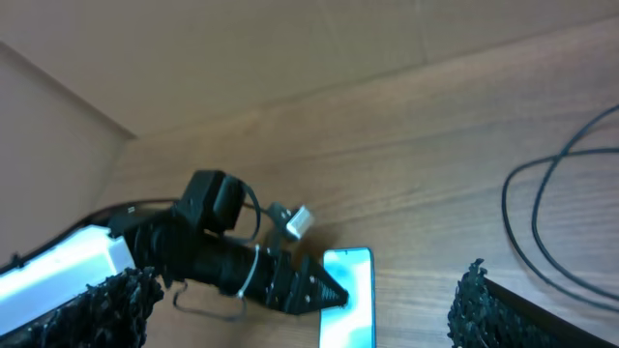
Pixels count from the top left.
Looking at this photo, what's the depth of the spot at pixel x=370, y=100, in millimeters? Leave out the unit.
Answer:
596
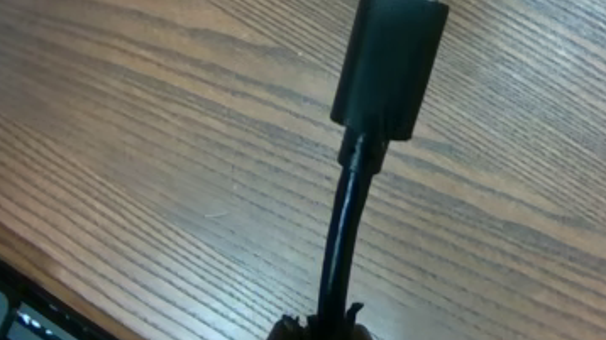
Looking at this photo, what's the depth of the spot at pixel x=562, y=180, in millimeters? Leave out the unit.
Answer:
271
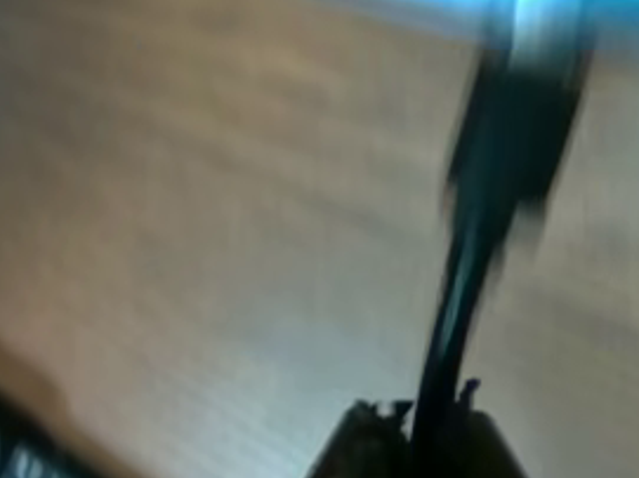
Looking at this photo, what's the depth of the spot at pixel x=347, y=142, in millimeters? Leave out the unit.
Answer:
311
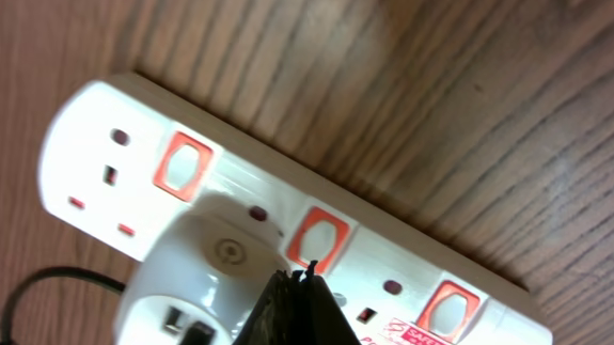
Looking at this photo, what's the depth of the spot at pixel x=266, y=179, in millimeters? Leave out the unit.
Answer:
118
